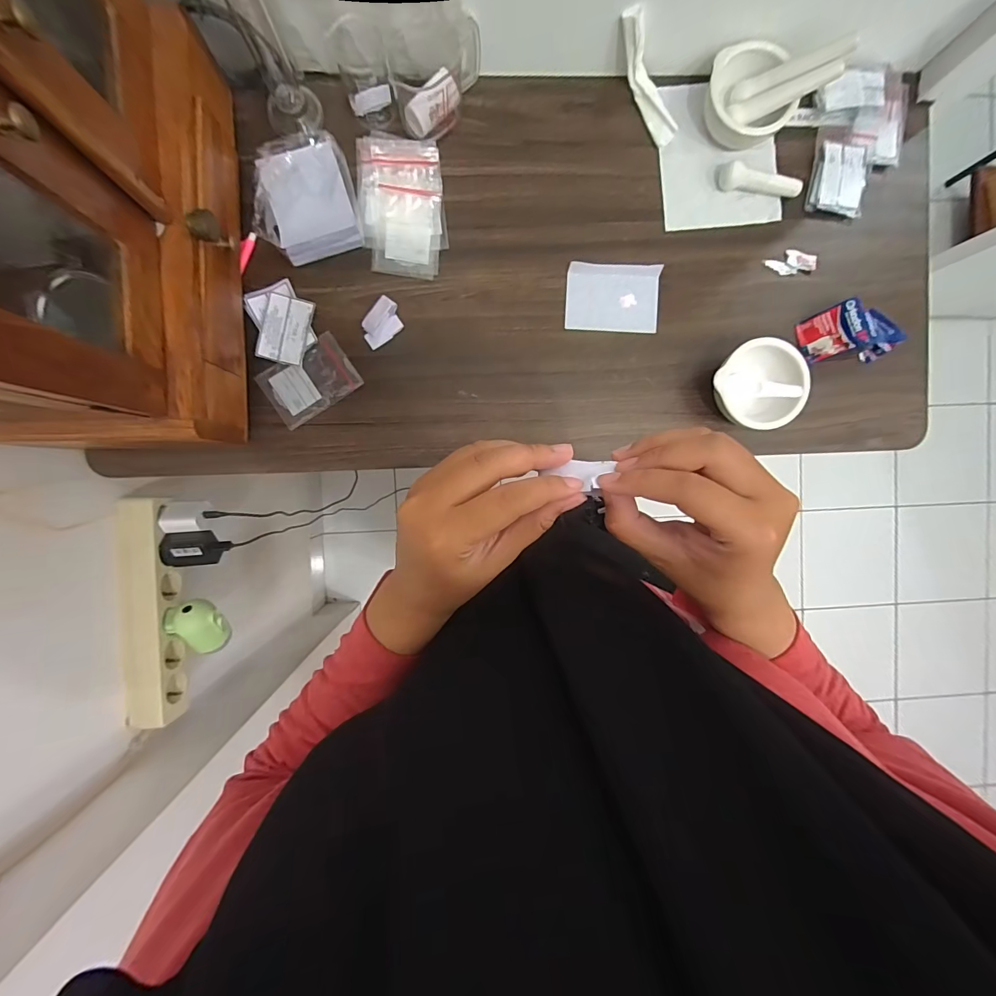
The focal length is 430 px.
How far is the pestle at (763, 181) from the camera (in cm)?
49.8
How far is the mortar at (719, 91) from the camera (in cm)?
48.3
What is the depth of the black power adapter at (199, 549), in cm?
56.1
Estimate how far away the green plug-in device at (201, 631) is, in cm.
57.0
